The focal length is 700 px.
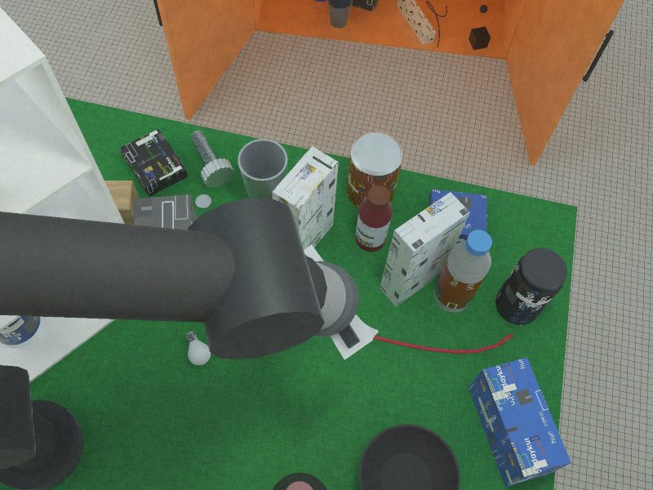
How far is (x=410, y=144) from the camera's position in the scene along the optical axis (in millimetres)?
2067

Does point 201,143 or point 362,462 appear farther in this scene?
point 201,143

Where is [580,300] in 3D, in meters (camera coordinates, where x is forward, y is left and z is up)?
(1.862, -0.672, -0.148)

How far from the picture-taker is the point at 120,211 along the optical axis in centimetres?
101.3

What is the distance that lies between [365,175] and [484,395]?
1.102ft

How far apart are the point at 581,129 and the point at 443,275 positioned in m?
1.368

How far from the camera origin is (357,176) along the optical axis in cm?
100.2

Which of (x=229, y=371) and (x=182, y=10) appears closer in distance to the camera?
(x=229, y=371)

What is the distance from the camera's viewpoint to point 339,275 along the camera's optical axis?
0.633 meters

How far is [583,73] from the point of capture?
168.7 centimetres

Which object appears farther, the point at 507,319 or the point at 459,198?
the point at 459,198

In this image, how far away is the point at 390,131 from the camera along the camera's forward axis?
6.838 ft

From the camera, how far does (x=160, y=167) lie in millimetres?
1065

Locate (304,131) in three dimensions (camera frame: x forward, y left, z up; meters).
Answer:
(2.074, 0.066, 0.333)

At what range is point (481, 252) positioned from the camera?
857 millimetres

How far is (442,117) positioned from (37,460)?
1587 millimetres

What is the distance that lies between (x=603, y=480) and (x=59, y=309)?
155.6 centimetres
